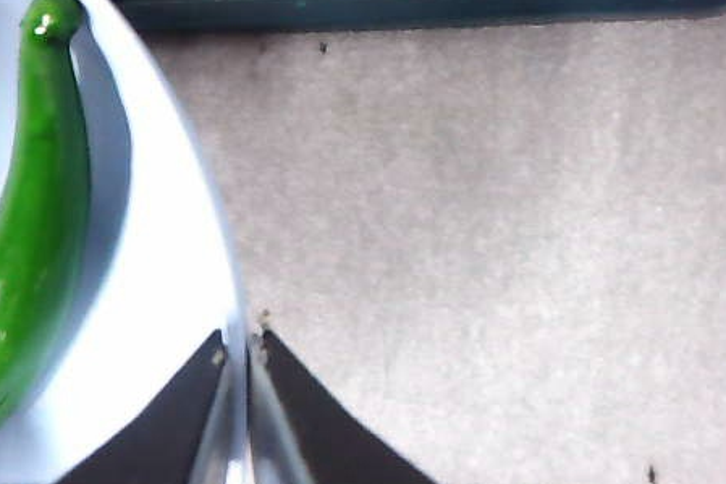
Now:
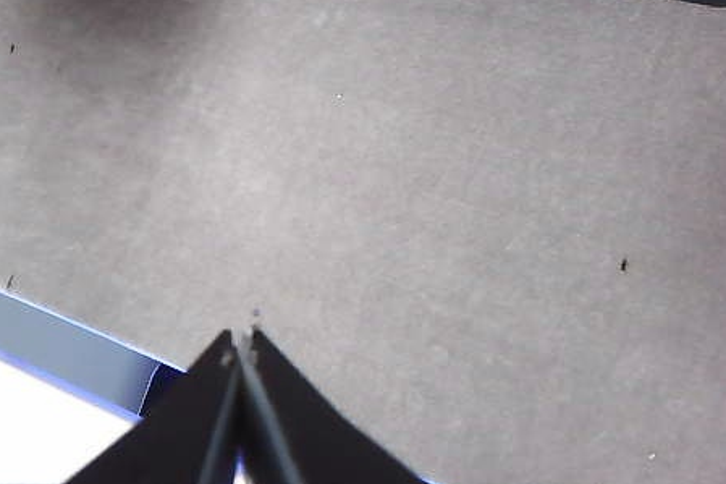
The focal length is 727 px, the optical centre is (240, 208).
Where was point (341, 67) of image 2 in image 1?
hidden
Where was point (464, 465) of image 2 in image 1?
out of view
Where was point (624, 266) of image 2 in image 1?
[653, 477]
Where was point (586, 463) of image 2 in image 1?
out of view
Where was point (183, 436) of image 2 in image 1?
on the gripper
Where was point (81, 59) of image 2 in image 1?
out of view
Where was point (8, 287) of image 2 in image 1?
out of view
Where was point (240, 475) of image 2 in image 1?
moved
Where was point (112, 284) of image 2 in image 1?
out of view
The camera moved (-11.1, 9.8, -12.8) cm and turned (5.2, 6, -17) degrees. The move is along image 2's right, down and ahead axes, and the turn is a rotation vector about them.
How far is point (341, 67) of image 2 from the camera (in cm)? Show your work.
Same point in image 1: hidden, so can't triangulate
Depth by eye ≈ 40.5 cm
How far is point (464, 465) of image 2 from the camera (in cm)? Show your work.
Same point in image 1: out of view, so can't triangulate
Depth by eye ≈ 34.8 cm
